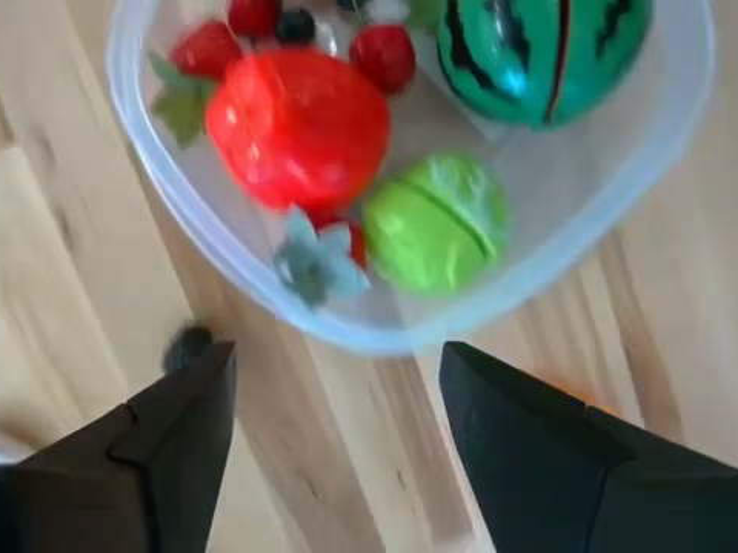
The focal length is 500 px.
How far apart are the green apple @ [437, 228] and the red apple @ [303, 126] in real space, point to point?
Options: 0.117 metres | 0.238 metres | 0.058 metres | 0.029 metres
0.058 metres
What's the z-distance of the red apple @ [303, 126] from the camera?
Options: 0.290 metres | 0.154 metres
0.154 metres
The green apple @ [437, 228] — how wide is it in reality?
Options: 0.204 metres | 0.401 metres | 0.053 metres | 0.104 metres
0.053 metres
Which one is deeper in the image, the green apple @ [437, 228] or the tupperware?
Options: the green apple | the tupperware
the tupperware
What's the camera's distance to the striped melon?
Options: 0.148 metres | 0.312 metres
0.148 metres
